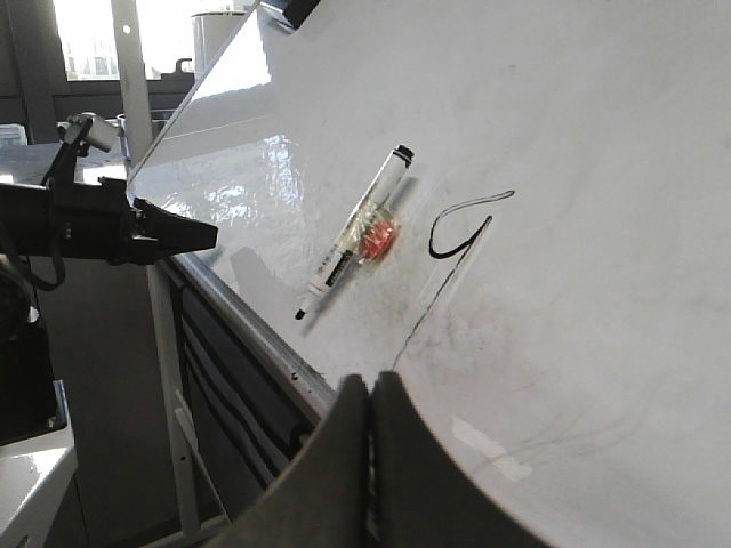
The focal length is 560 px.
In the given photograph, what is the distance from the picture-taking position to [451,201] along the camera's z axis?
0.366 m

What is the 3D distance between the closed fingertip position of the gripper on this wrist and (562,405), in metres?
0.163

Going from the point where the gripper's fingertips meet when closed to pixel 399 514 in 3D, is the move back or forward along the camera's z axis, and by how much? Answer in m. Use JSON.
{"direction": "back", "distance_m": 0.051}

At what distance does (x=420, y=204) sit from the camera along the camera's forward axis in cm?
38.4

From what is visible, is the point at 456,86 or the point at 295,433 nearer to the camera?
the point at 295,433

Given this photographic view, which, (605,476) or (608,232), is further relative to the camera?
(608,232)

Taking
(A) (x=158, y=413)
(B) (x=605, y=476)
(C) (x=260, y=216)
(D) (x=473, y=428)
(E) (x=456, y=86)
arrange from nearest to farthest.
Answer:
1. (B) (x=605, y=476)
2. (D) (x=473, y=428)
3. (E) (x=456, y=86)
4. (C) (x=260, y=216)
5. (A) (x=158, y=413)

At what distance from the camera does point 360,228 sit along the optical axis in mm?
379

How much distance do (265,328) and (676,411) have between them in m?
0.297

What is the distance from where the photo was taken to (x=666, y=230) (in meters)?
0.261

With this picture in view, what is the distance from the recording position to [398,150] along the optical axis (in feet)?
1.248

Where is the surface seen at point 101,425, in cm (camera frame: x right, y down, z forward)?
(-51.9, 31.5, 108.8)

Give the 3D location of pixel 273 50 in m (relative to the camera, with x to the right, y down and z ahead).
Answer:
(-0.125, -0.274, 0.728)

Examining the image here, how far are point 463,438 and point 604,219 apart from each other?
13.1 cm

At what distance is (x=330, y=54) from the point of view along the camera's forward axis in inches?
23.74

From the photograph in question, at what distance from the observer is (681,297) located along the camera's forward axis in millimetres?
242

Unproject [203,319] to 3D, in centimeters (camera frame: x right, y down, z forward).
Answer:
(-19.4, 6.7, 65.6)

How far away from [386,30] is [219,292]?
0.296m

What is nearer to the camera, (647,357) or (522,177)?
(647,357)

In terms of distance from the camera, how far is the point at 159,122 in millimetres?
997

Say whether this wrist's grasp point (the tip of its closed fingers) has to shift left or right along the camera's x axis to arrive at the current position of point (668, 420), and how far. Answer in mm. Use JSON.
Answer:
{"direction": "right", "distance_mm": 116}

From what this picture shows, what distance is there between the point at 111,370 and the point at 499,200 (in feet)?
3.129

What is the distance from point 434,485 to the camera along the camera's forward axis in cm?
7.2

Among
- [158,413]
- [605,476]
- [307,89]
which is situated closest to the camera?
[605,476]

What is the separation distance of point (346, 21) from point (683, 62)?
1.318 ft

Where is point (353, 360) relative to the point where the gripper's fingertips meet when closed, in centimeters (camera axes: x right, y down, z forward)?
(-1.1, 3.0, 23.4)

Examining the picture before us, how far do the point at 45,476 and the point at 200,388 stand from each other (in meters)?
0.312
